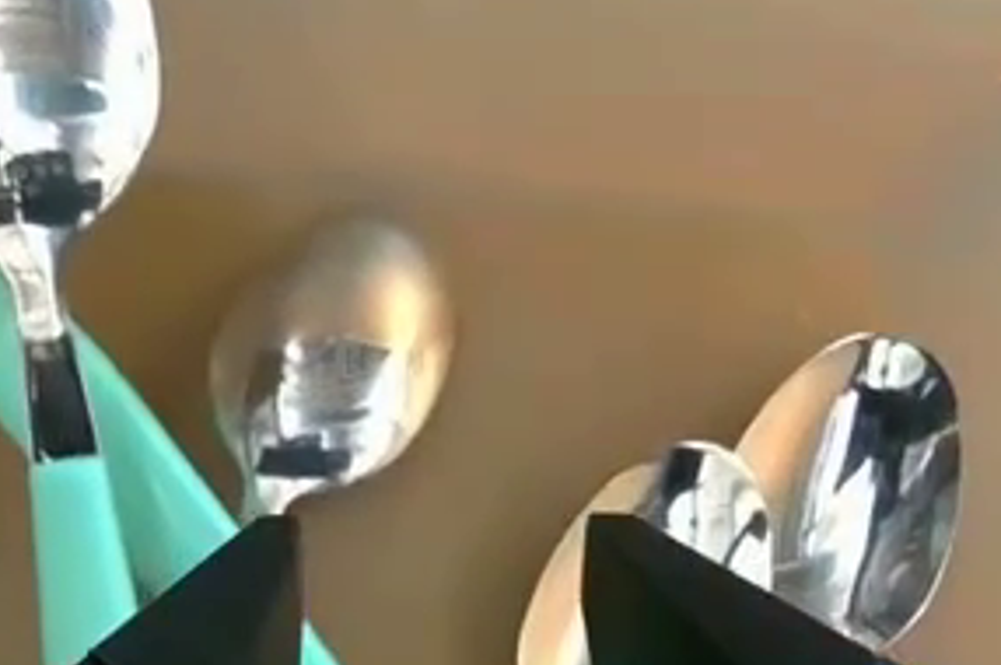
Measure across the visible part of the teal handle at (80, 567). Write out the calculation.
Real size ≈ 1.1 cm
Edge pixels: (35, 571), (123, 564)
Size in the image = √((123 − 35)² + (571 − 564)²) = 88 px
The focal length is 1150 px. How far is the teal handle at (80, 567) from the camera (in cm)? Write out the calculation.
Distance = focal length × real size ÷ size in the image = 1150 × 1.1 ÷ 88 = 14.4 cm
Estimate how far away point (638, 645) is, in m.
0.092
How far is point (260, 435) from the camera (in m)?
0.193
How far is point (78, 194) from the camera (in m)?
0.144
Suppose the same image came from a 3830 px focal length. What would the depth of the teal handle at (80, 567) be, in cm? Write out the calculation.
Distance = focal length × real size ÷ size in the image = 3830 × 1.1 ÷ 88 = 47.9 cm
